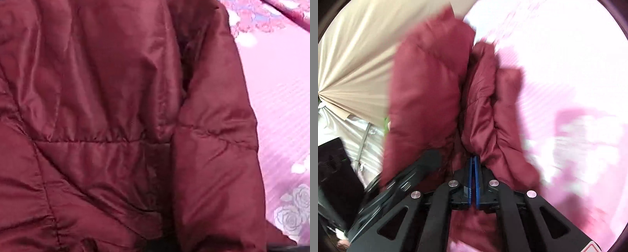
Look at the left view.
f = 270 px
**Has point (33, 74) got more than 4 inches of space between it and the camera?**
yep

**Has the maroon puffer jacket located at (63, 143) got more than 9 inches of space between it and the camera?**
nope

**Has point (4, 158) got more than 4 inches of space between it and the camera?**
yep

